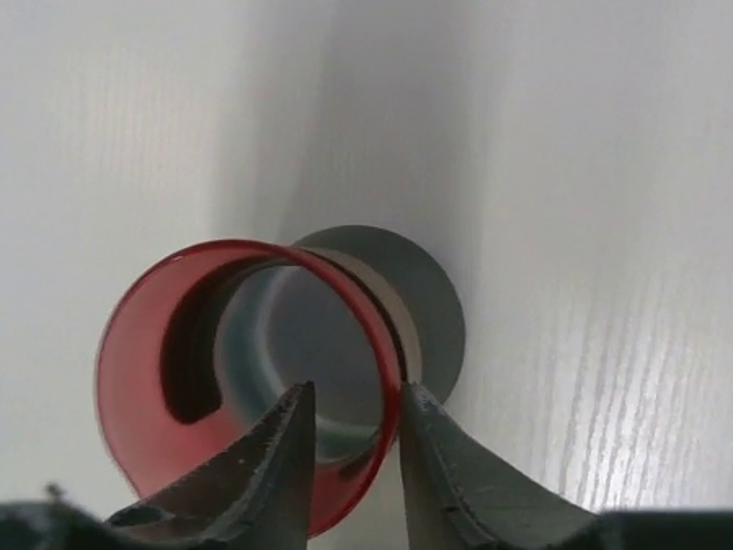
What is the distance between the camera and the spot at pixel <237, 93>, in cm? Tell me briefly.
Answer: 27.7 cm.
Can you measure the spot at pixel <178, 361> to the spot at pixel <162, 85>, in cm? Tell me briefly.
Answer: Estimated: 15.7 cm.
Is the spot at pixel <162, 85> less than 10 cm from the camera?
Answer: No
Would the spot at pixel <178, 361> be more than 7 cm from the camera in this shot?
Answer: Yes
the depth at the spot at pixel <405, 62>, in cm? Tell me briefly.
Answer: It's about 26.2 cm away.
